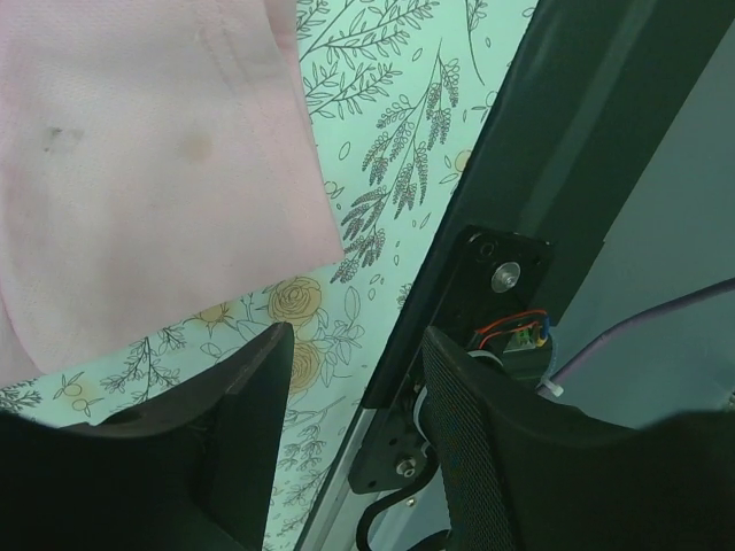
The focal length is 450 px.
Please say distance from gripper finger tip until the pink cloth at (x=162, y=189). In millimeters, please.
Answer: 89 mm.
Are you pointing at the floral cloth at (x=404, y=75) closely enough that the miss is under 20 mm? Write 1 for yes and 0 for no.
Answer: 0
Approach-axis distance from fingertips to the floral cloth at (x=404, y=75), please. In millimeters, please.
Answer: 97 mm.
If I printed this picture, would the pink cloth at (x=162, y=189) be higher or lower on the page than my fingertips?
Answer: Higher.
